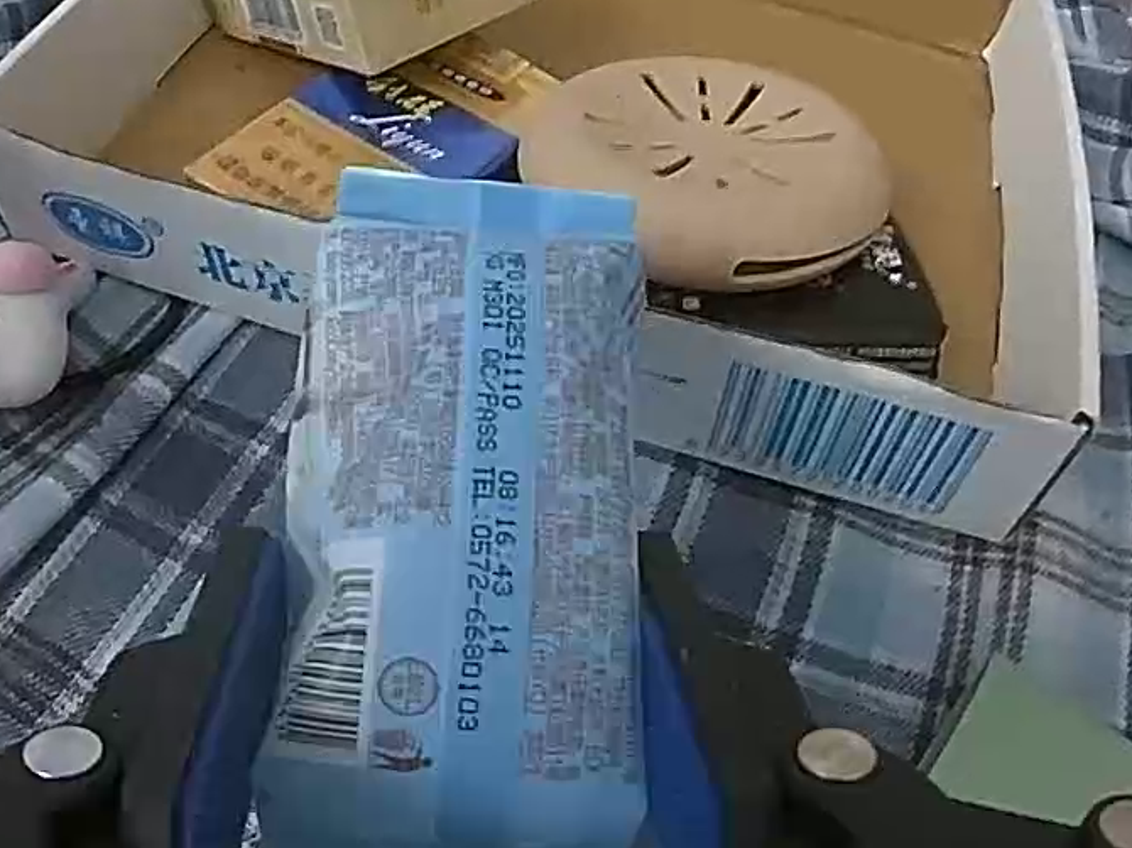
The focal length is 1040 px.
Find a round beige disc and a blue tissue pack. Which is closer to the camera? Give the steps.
Round beige disc: at (713, 173), depth ≈ 20.2 cm
Blue tissue pack: at (465, 516), depth ≈ 10.7 cm
Compare the depths: 10.7 < 20.2
Answer: blue tissue pack
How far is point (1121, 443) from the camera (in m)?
0.19
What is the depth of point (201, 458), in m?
0.20
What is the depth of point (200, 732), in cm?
7.9
